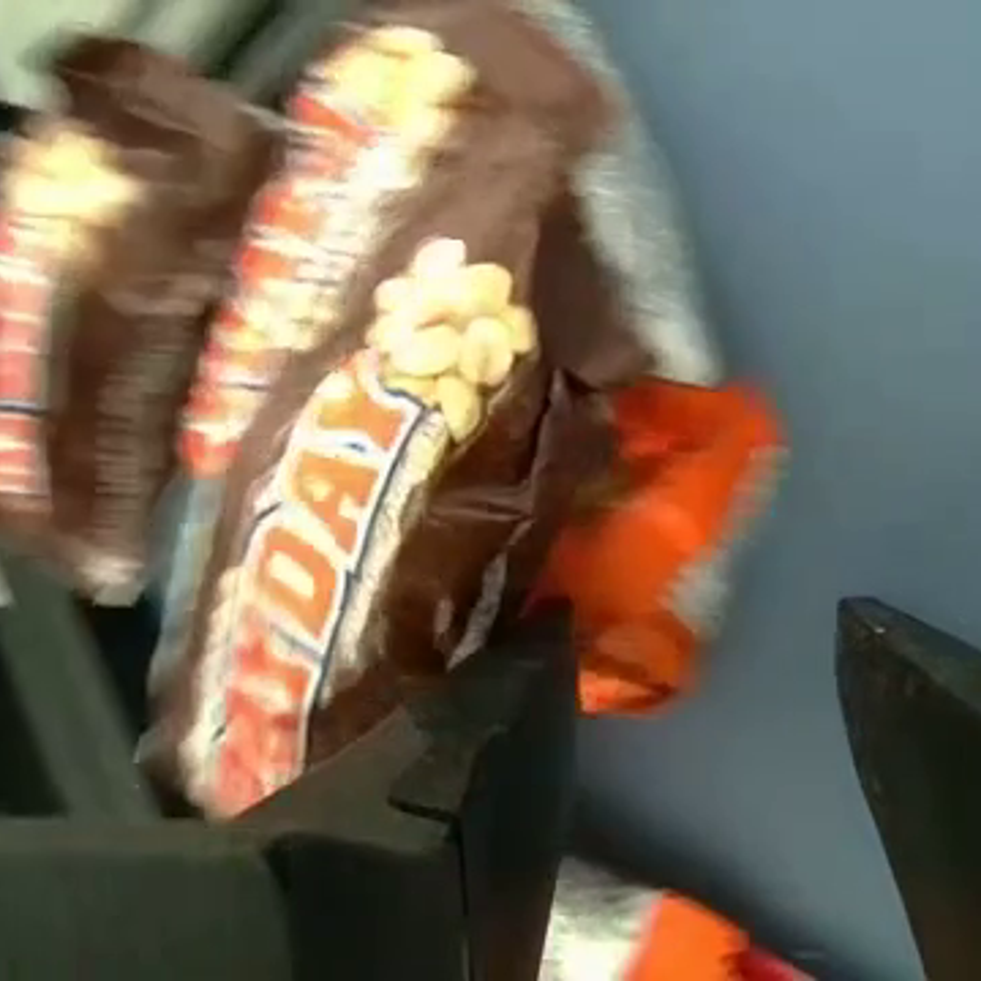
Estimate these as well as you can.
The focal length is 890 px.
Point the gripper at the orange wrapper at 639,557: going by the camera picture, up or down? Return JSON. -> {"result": "up"}
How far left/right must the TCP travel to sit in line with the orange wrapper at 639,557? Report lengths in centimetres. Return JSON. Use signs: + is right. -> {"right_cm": -0.9}
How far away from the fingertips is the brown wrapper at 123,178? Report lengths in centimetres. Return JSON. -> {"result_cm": 9.4}
